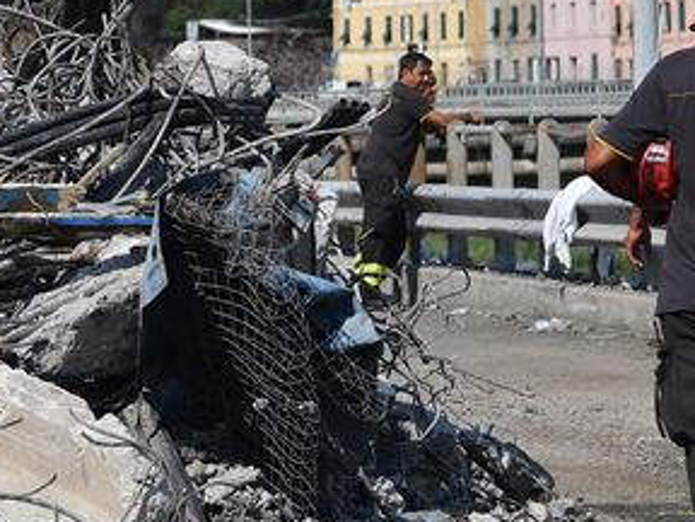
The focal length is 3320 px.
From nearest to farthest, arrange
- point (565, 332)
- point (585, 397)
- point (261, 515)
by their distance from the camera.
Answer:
point (261, 515)
point (585, 397)
point (565, 332)

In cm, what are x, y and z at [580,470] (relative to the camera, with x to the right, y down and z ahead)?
(91, 82, 1311)

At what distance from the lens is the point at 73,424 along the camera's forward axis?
10.1 m

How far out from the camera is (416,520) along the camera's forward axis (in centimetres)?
1116

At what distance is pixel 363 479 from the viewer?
441 inches

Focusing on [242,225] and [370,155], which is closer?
[242,225]

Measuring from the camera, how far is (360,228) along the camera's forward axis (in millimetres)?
22723

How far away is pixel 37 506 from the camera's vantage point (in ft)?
32.6

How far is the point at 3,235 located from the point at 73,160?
3.05 ft

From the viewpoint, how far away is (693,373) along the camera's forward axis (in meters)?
8.41

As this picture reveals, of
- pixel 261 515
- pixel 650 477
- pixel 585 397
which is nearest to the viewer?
pixel 261 515

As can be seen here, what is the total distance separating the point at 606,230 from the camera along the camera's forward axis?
777 inches

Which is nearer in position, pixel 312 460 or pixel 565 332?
pixel 312 460

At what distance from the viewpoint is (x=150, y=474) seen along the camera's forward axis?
10.1 m

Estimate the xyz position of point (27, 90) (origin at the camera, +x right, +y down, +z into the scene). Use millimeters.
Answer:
(-1196, -637, 12389)

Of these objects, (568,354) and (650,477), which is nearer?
(650,477)

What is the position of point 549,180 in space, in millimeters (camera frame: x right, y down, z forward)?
(1605, -646, 26652)

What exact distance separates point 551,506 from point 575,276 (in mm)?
9407

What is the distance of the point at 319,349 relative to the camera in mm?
11145

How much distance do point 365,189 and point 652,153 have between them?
12.9 m

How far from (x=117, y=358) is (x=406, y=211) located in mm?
11147

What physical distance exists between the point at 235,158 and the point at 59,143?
62 cm

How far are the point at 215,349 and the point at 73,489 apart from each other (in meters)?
0.94
